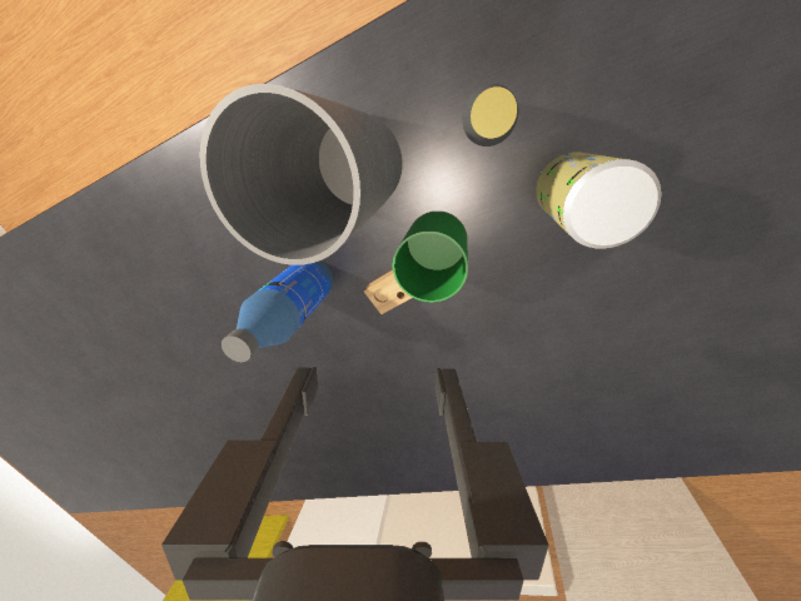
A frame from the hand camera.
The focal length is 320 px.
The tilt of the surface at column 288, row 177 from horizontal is 88 degrees.
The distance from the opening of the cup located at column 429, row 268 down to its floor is 86mm.
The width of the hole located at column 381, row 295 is 21mm.
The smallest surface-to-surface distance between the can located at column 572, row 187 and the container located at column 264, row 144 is 145mm.
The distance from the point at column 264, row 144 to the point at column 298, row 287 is 156mm.
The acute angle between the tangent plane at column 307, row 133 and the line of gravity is 2 degrees.
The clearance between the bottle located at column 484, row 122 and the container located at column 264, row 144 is 67mm.
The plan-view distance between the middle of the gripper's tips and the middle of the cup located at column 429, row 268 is 11mm.
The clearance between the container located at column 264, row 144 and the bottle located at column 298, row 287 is 84mm.
